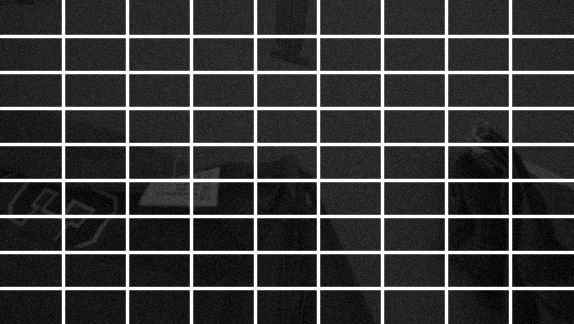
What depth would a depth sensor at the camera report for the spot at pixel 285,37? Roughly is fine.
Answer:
about 572 millimetres
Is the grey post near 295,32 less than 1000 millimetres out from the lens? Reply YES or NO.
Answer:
YES
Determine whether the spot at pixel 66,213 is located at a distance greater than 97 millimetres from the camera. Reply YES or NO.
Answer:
YES
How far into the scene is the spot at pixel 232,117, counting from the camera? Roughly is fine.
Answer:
about 223 millimetres
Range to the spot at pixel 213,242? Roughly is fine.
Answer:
about 146 millimetres
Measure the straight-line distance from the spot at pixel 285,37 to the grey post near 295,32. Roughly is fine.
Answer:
about 31 millimetres
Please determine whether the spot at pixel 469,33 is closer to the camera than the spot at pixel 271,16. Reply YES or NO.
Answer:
YES
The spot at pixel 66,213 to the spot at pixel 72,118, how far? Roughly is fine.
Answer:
about 107 millimetres
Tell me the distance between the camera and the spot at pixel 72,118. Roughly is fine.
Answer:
about 202 millimetres
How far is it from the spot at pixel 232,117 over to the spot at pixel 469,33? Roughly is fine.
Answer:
about 521 millimetres
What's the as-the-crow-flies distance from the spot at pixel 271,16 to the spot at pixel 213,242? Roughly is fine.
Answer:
about 570 millimetres
